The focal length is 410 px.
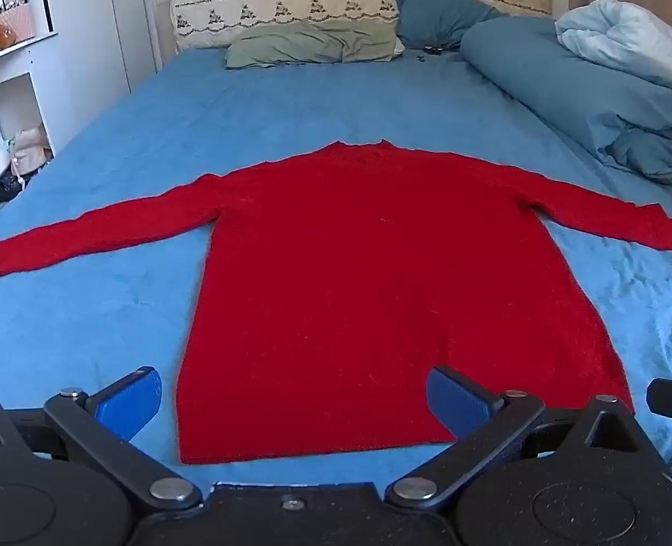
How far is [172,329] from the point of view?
0.39 m

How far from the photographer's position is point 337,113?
876 millimetres

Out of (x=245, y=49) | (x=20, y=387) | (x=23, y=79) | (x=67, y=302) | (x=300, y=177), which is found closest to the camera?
(x=20, y=387)

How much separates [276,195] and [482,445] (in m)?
0.54

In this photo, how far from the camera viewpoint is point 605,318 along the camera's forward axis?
403 millimetres

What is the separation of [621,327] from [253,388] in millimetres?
409

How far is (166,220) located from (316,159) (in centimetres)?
27.6

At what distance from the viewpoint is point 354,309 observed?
414 millimetres

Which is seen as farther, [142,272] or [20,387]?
[142,272]

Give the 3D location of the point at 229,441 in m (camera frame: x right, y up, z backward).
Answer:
(-0.082, -0.134, -0.299)

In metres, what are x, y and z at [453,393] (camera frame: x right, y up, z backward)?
(0.037, -0.037, -0.122)

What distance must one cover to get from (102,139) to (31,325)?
58.8cm

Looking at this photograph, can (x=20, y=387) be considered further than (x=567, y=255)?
No

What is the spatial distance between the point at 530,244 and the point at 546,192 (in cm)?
16.8

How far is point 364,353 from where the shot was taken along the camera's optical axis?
1.213 ft

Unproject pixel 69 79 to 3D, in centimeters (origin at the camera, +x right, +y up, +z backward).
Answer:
(-82.6, 62.0, -99.4)

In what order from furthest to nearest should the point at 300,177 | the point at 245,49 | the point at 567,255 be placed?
the point at 245,49
the point at 300,177
the point at 567,255

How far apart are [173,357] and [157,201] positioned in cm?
31.0

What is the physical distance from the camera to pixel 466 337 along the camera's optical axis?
0.38 m

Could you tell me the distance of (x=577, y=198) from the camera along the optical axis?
0.59 m

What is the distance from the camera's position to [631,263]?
18.77 inches

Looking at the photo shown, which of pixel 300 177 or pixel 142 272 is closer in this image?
pixel 142 272

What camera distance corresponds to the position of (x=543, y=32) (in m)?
0.99
